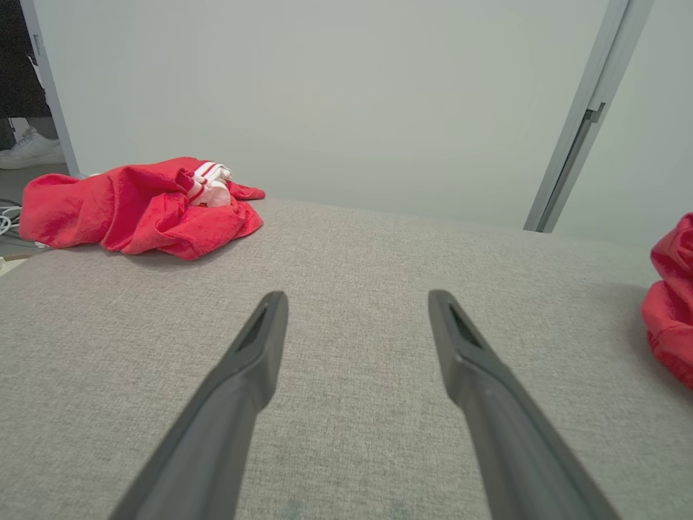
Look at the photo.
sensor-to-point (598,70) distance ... 559 millimetres.
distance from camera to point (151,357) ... 221 millimetres.
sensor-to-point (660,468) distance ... 176 millimetres.
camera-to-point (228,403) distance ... 71 millimetres.
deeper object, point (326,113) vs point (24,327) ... Point (326,113).
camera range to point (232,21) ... 581 millimetres.
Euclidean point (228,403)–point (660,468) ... 233 millimetres.
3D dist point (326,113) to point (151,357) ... 540 millimetres.
